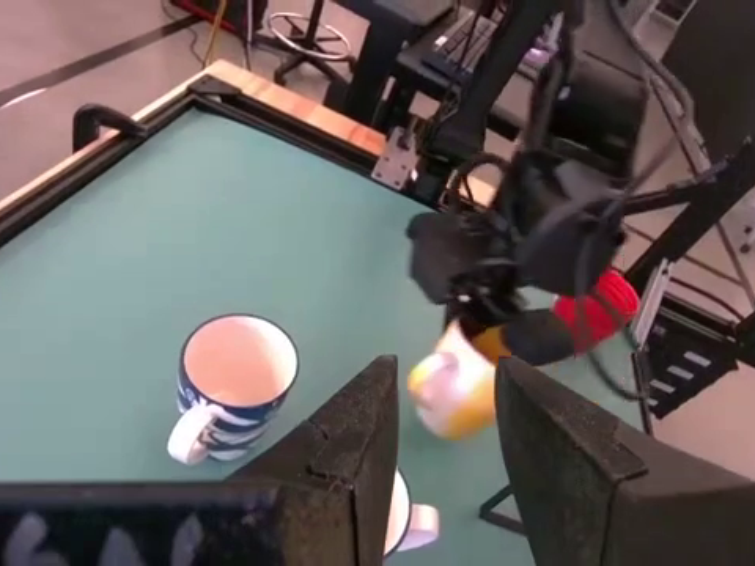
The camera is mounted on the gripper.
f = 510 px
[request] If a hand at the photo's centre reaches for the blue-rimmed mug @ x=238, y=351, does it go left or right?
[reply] Left
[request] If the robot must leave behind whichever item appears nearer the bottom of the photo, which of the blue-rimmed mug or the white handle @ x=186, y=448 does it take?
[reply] The blue-rimmed mug
